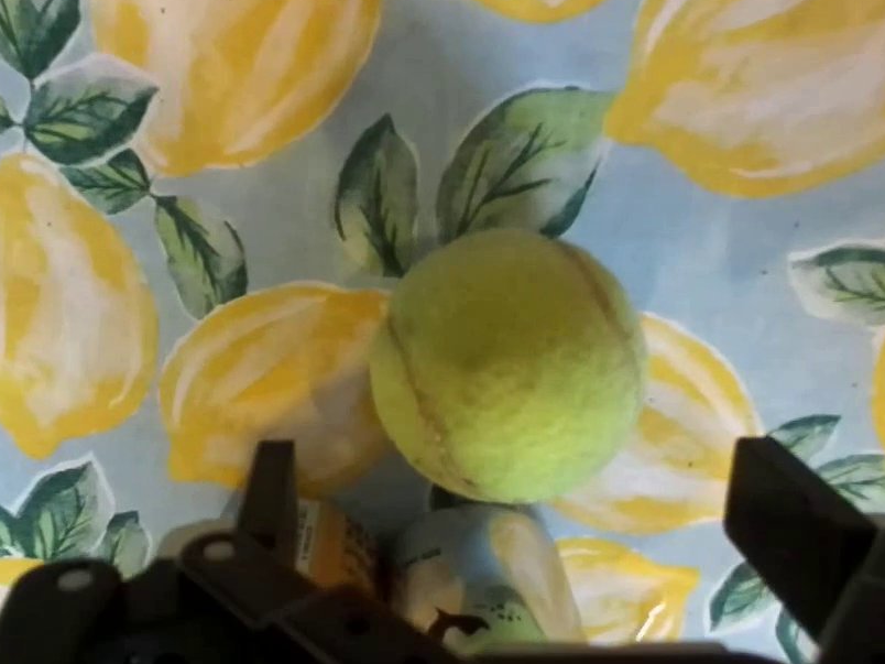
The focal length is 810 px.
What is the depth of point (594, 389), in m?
0.167
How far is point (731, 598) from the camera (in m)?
0.264
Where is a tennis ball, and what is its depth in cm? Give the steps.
Position in the image: (510, 341)
Opposite edges: (459, 492), (560, 242)
Size in the image = sqrt((560 - 459)^2 + (492 - 242)^2) = 270 px
True size ≈ 6.0 cm
Depth = focal length * true size / size in the image = 810 * 6.0 / 270 = 18.0 cm
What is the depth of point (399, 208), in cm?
21.5
